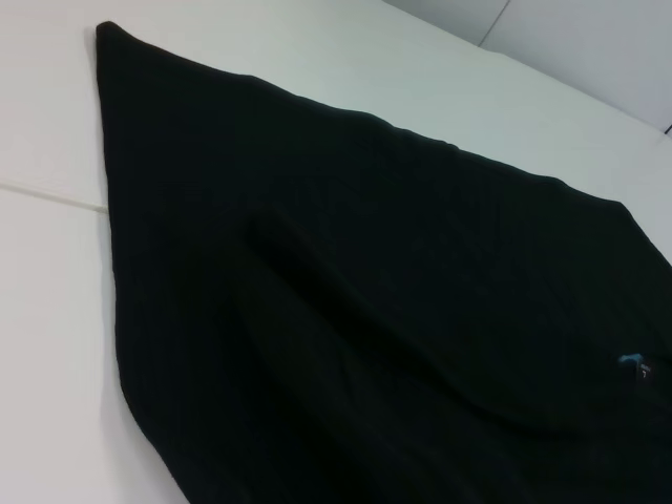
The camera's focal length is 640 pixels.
Looking at this photo, is the blue neck label located at [633, 358] farther from the camera than the spot at pixel [98, 209]? Answer: yes
The spot at pixel [412, 366] and the spot at pixel [582, 284]: which of them is farther from the lens? Answer: the spot at pixel [582, 284]
Distance of the spot at pixel [340, 117] from the lens? Answer: 48 centimetres
